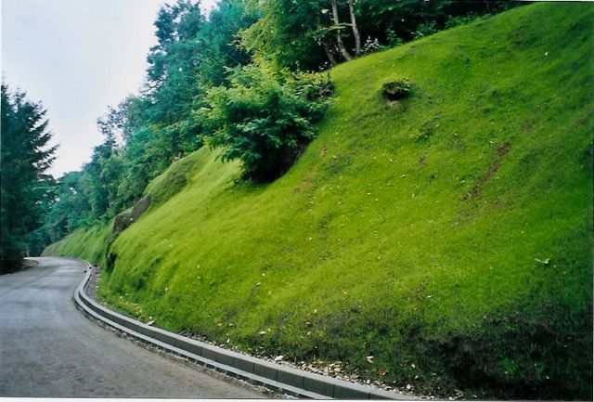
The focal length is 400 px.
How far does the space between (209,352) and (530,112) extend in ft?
25.4

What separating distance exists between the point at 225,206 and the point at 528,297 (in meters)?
9.48

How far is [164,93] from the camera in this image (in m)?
31.4

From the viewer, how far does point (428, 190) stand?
8156mm

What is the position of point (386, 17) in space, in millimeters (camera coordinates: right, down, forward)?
(3515, -7212, 15719)

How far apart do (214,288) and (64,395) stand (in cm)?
355

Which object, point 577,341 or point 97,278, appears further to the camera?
point 97,278

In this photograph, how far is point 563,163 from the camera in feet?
20.9

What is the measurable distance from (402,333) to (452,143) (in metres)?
5.07

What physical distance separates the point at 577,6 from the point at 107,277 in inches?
783

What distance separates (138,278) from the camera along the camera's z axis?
13.0 metres

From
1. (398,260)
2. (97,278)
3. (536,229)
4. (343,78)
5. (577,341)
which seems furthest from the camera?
(97,278)

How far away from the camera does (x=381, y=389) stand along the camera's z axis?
16.5 feet

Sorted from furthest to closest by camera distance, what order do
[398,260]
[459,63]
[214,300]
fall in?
[459,63], [214,300], [398,260]

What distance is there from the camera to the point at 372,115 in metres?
11.5

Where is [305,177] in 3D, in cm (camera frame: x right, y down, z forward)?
(24, -64, 1111)

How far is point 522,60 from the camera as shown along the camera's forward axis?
32.0 feet

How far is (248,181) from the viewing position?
43.8 ft

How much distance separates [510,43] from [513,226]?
6.97 meters

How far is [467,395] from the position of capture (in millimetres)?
4660

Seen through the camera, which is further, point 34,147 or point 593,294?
point 34,147

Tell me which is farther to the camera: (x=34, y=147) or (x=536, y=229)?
(x=34, y=147)

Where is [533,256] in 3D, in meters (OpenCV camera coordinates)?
(3.14, 0.74, 5.33)
